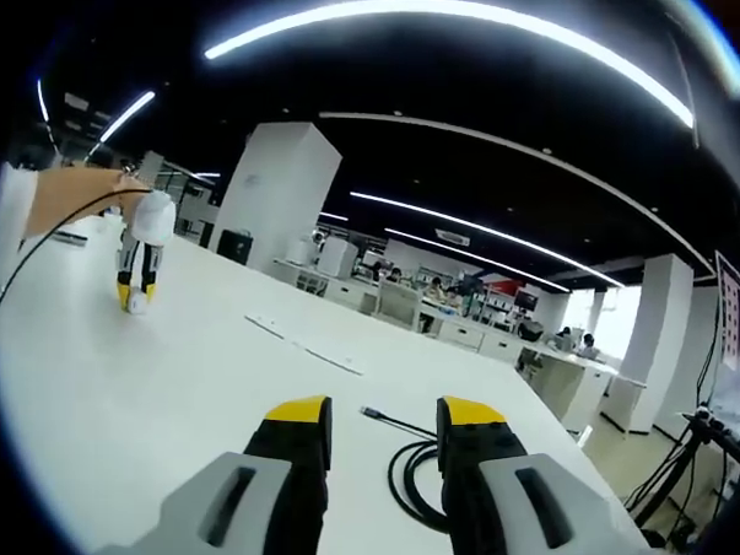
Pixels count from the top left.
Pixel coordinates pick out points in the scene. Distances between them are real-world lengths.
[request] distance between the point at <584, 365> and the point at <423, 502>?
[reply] 2.90 metres.
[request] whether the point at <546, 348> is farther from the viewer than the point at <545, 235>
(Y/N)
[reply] N.
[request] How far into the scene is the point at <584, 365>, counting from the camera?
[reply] 1.91 metres.
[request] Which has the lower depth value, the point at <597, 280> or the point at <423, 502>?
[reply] The point at <423, 502>.
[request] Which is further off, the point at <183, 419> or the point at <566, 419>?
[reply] The point at <566, 419>.
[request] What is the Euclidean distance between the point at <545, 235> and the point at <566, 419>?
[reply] 3.24 metres.
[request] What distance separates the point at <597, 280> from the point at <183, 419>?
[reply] 6.22 metres.
